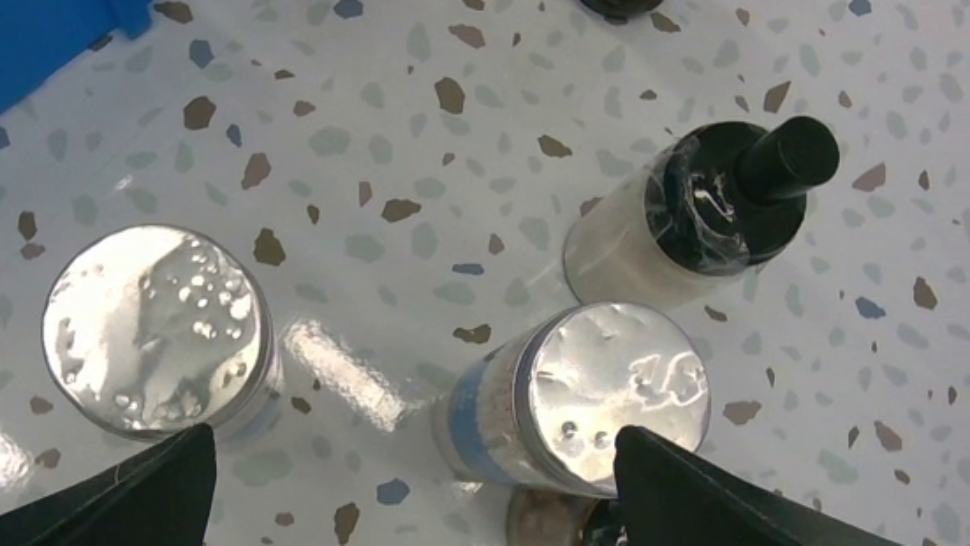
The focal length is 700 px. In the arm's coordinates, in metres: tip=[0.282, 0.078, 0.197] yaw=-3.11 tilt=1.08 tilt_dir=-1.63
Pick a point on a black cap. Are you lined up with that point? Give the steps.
Black cap: at (796, 155)
Going straight down, the gripper lands at: (353, 471)
Offset right in the image ≈ 0.135 m
Offset up in the image ≈ 0.100 m
Image right, in the arm's axes = (cos(yaw), sin(yaw)) = (cos(-3.11), sin(-3.11)) = (-1.000, -0.032)
Image up, in the arm's axes = (-sin(yaw), cos(yaw)) = (0.032, -1.000)
Move = offset right * image right + offset up * image up = 0.135 * (-1.000, -0.032) + 0.100 * (0.032, -1.000) = (-0.132, -0.104) m
Target = tip + move = (0.282, 0.078) + (-0.132, -0.104) = (0.150, -0.026) m
Length of the move = sqrt((-0.132)^2 + (-0.104)^2) = 0.168 m
Lined up (within 0.02 m)? 0.168 >= 0.02, so no
